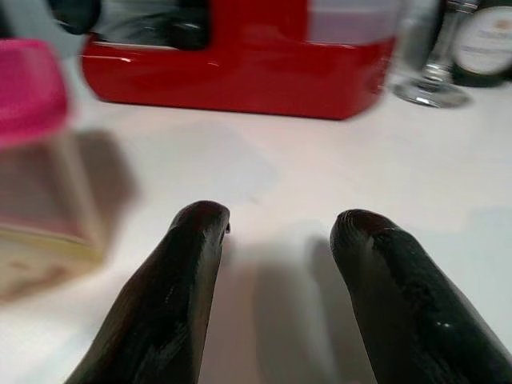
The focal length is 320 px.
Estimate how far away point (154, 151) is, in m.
0.208
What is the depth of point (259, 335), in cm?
10.5
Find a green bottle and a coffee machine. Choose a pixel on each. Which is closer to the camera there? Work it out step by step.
Green bottle: pixel (482, 43), depth ≈ 29.1 cm
Coffee machine: pixel (226, 35), depth ≈ 22.3 cm
Depths: 22.3 < 29.1
Closer to the camera: coffee machine
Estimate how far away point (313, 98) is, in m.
0.241
